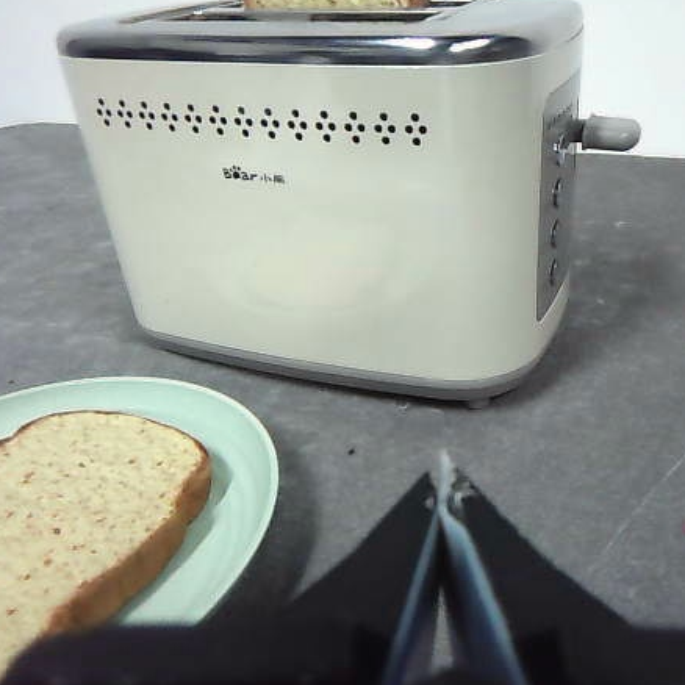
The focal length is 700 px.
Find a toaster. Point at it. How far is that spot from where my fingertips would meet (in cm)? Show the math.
Where the fingertips would meet: pixel (443, 488), depth: about 13.4 cm
Toaster: pixel (335, 190), depth: about 31.3 cm
Ahead = object depth - fingertip depth = 31.3 - 13.4 = 17.9 cm
Right of the fingertips: about -4.8 cm
Down from the fingertips: about -9.8 cm
Distance = sqrt(ahead^2 + right^2 + down^2) = sqrt(17.9^2 + (-4.8)^2 + (-9.8)^2) = 21.0 cm
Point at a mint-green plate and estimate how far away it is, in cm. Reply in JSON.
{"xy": [224, 535], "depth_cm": 29.1}
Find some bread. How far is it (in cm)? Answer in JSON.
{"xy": [61, 520], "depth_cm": 27.9}
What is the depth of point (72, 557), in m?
0.263
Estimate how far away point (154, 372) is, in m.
0.408
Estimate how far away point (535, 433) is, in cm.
35.0
